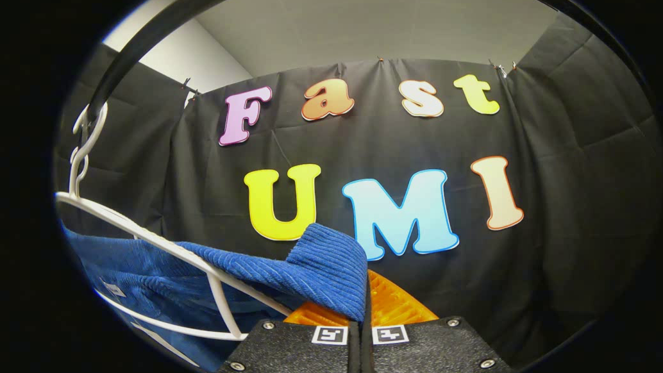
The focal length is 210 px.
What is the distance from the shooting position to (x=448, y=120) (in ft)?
2.18

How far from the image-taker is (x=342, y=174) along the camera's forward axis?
685 millimetres

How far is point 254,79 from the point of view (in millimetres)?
895

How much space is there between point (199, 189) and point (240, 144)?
0.28m

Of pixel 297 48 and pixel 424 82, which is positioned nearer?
pixel 424 82

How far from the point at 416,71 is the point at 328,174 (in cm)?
69.2

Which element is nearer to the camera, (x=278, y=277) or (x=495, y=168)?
(x=278, y=277)

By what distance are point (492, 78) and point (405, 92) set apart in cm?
54.9

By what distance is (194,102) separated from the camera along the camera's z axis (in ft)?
2.90

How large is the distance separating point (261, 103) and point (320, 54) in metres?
1.96

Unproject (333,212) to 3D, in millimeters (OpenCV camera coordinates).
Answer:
(4, 94, 651)

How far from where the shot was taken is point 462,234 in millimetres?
540

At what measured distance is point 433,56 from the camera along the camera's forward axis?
73.09 inches

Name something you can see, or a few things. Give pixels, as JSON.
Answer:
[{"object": "white plastic hanger", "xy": [159, 247]}]

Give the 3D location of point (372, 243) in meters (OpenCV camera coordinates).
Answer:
(0.119, 0.199, 0.593)

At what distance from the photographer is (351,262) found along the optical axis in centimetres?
12.8

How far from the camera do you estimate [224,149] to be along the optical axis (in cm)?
80.4

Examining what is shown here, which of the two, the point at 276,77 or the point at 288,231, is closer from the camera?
the point at 288,231
